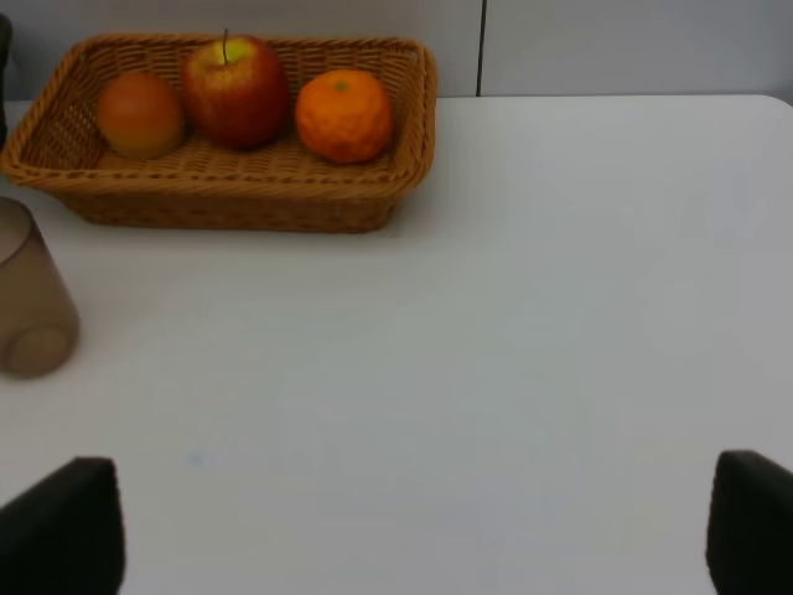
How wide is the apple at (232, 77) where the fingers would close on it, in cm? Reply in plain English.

In reality, the apple at (232, 77) is 7.9 centimeters wide.

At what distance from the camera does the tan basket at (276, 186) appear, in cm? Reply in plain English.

The depth at the tan basket at (276, 186) is 50.3 centimeters.

